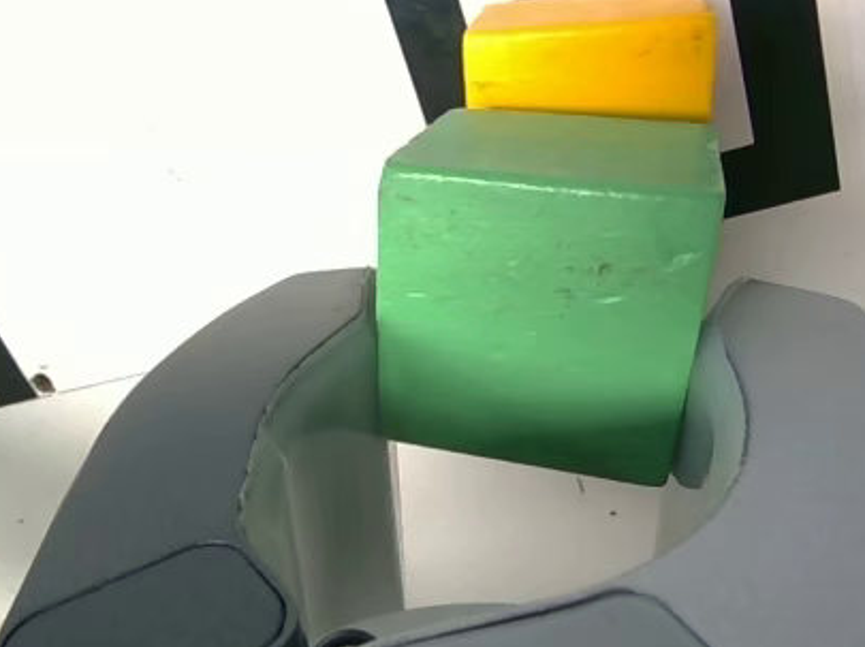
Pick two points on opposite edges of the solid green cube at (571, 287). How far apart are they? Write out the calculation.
Real span ~ 3.8 cm
Opposite edges: (378, 255), (704, 309)
Span in the image = sqrt((704 - 378)**2 + (309 - 255)**2) = 330 px
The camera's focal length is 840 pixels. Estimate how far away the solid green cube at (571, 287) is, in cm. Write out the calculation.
Depth = focal length * real span / span in the image = 840 * 3.8 / 330 = 9.7 cm
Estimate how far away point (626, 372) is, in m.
0.10
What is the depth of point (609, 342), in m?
0.10
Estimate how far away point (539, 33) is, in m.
0.14
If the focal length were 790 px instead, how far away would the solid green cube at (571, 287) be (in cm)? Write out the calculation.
Depth = focal length * real span / span in the image = 790 * 3.8 / 330 = 9.1 cm
